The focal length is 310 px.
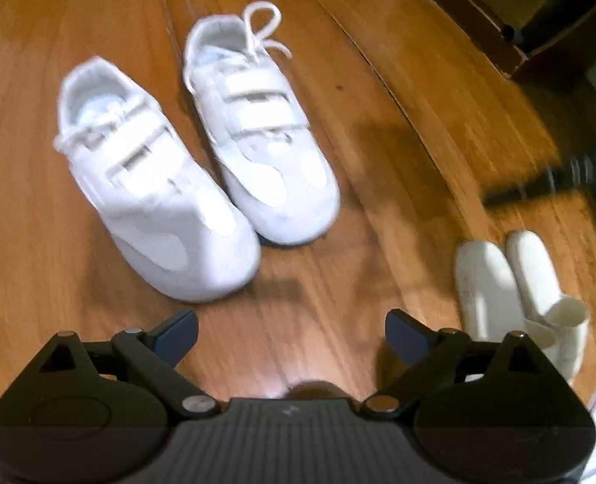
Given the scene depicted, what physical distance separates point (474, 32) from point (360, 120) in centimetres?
52.4

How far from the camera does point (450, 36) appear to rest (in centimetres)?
61.5

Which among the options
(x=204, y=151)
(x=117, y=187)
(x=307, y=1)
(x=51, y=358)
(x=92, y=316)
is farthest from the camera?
(x=307, y=1)

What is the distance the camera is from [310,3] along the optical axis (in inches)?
19.60

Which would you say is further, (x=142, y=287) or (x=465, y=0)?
(x=465, y=0)

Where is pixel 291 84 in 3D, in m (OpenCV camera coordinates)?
(-0.008, -0.223, 0.397)

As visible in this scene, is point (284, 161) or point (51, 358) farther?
point (284, 161)

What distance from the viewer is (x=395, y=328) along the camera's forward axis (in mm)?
125

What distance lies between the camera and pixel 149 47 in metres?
0.36

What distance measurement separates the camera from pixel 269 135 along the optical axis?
0.28 metres

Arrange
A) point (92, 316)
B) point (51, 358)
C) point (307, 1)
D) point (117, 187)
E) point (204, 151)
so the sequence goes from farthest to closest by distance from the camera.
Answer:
1. point (307, 1)
2. point (204, 151)
3. point (92, 316)
4. point (117, 187)
5. point (51, 358)

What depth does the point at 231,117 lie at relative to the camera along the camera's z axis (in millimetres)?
267

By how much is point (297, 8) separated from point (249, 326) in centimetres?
57.7

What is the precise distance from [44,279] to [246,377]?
23.4 cm

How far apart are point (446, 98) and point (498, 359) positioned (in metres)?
0.56

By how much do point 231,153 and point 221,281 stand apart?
11.7cm

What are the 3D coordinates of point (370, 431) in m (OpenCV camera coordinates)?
(0.014, 0.037, 0.051)

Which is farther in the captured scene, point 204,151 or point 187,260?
point 204,151

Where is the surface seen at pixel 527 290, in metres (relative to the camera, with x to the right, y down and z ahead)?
(0.327, 0.070, 0.347)

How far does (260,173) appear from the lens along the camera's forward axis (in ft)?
0.90

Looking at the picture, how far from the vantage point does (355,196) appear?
1.179 feet

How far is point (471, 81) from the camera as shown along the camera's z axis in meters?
0.55

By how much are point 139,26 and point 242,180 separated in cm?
39.4
